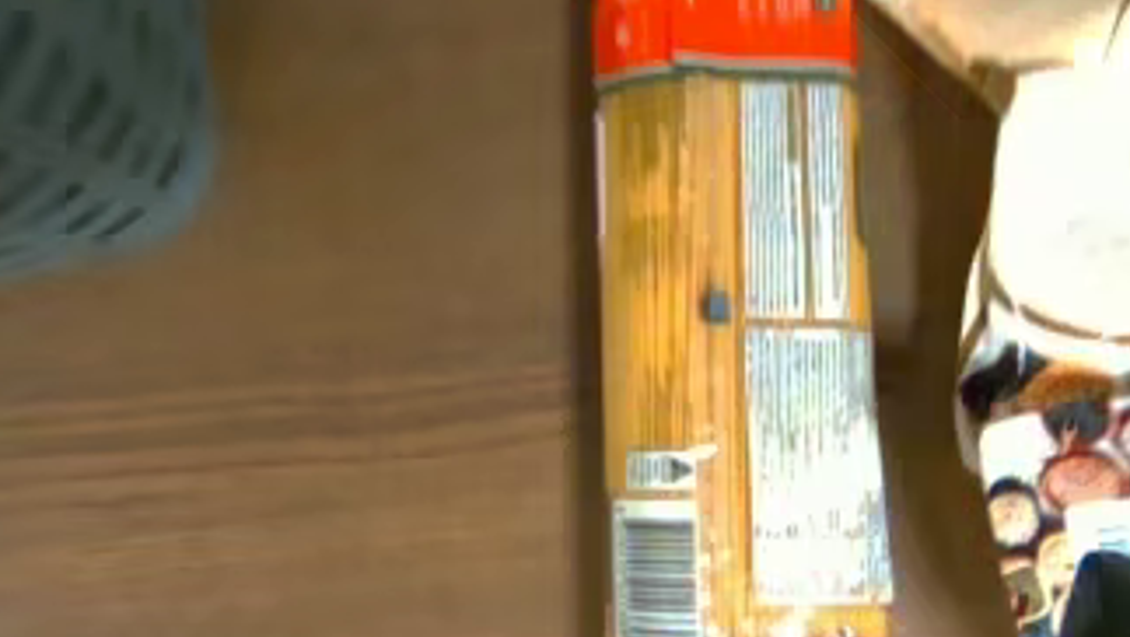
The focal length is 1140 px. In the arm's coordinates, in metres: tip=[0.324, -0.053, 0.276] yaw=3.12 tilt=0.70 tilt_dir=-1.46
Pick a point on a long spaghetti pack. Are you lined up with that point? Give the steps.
Long spaghetti pack: at (750, 617)
Where the gripper would land if lowered vertically: (605, 524)
Error right in the image ~ 0.041 m
Error up in the image ~ -0.025 m
Image right, in the arm's axes = (cos(yaw), sin(yaw)) = (cos(3.12), sin(3.12)) = (-1.000, 0.022)
Image up, in the arm's axes = (-sin(yaw), cos(yaw)) = (-0.022, -1.000)
Move = error right * image right + error up * image up = 0.041 * (-1.000, 0.022) + (-0.025) * (-0.022, -1.000) = (-0.040, 0.026) m
Goal = tip + move = (0.324, -0.053) + (-0.040, 0.026) = (0.284, -0.027) m
Distance to move = sqrt((-0.040)**2 + 0.026**2) = 0.048 m
Lined up (within 0.02 m)? 0.048 >= 0.02, so no
